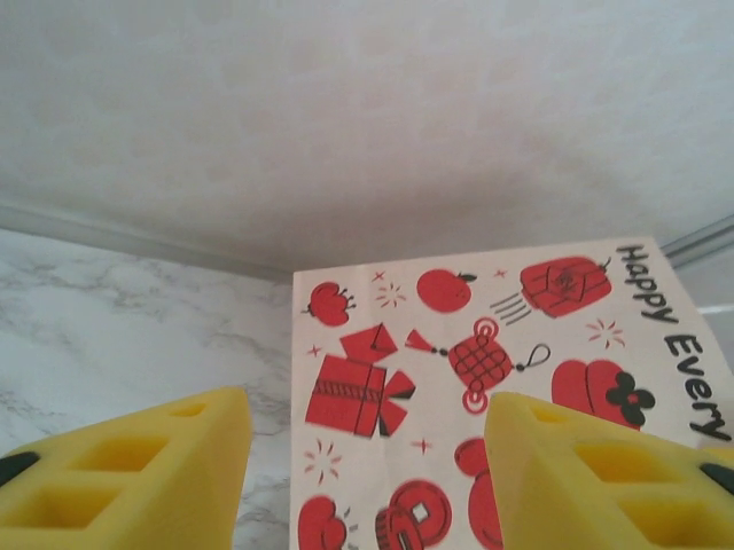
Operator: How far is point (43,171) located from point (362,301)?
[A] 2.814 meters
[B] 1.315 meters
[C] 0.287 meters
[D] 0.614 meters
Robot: C
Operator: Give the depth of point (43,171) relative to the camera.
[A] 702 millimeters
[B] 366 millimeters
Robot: B
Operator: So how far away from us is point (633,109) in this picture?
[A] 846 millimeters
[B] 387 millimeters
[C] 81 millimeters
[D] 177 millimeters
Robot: B
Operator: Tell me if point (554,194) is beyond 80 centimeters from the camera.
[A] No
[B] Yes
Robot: A
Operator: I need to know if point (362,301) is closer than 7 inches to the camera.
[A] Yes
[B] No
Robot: B
